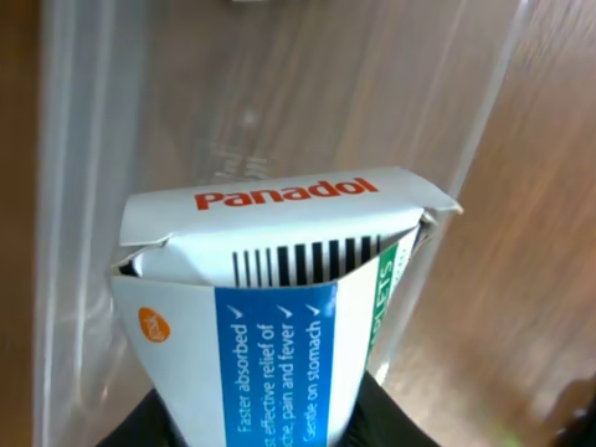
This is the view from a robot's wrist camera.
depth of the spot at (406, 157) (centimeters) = 24.4
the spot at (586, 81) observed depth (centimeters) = 24.8
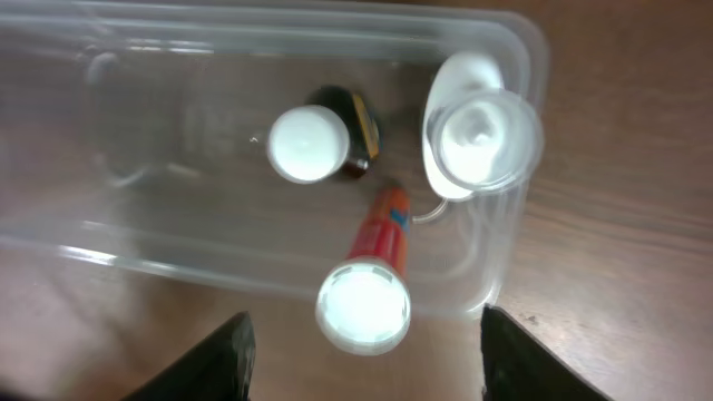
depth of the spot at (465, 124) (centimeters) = 11.3
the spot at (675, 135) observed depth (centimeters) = 22.3
